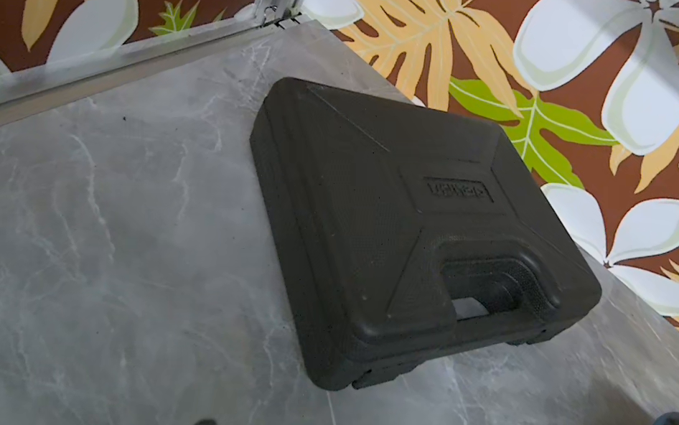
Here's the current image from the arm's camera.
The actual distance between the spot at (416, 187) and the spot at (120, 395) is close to 186 mm.
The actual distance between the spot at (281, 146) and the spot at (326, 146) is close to 31 mm.
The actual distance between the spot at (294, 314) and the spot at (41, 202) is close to 139 mm.
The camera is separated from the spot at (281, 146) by 315 mm.
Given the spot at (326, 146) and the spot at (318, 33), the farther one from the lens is the spot at (318, 33).
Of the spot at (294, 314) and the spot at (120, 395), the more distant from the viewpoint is the spot at (294, 314).
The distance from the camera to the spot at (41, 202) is 285 mm.
